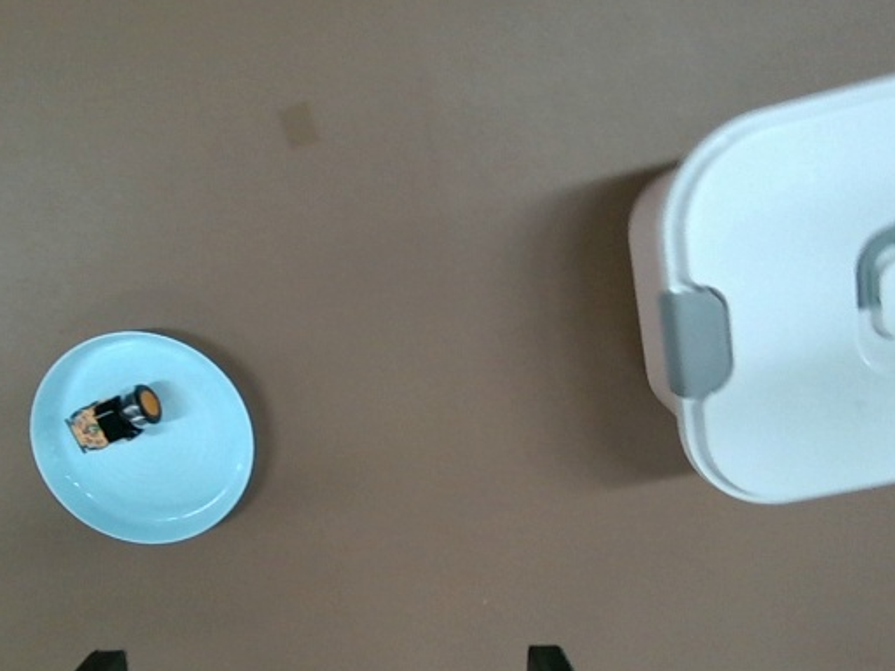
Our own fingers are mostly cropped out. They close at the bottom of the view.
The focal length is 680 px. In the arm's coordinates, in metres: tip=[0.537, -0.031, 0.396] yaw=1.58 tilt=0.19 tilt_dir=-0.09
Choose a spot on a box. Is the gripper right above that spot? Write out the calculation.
Box: at (806, 330)
Where the gripper would land: (371, 345)
Error right in the image ≈ 0.261 m
Error up in the image ≈ 0.036 m
Image right, in the arm's axes = (cos(yaw), sin(yaw)) = (cos(1.58), sin(1.58)) = (-0.009, 1.000)
Image up, in the arm's axes = (-sin(yaw), cos(yaw)) = (-1.000, -0.009)
Move = error right × image right + error up × image up = 0.261 × (-0.009, 1.000) + 0.036 × (-1.000, -0.009) = (-0.038, 0.261) m
Goal = tip + move = (0.537, -0.031) + (-0.038, 0.261) = (0.499, 0.230) m
Length of the move = √((-0.038)² + 0.261²) = 0.264 m
Lined up (within 0.02 m)? 0.264 ≥ 0.02, so no
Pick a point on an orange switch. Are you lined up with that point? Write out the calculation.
Orange switch: at (121, 415)
Where the gripper would land: (371, 345)
Error right in the image ≈ -0.200 m
Error up in the image ≈ -0.047 m
Image right, in the arm's axes = (cos(yaw), sin(yaw)) = (cos(1.58), sin(1.58)) = (-0.009, 1.000)
Image up, in the arm's axes = (-sin(yaw), cos(yaw)) = (-1.000, -0.009)
Move = error right × image right + error up × image up = -0.200 × (-0.009, 1.000) + (-0.047) × (-1.000, -0.009) = (0.049, -0.200) m
Goal = tip + move = (0.537, -0.031) + (0.049, -0.200) = (0.586, -0.231) m
Length of the move = √(0.049² + (-0.200)²) = 0.206 m
Lined up (within 0.02 m)? 0.206 ≥ 0.02, so no
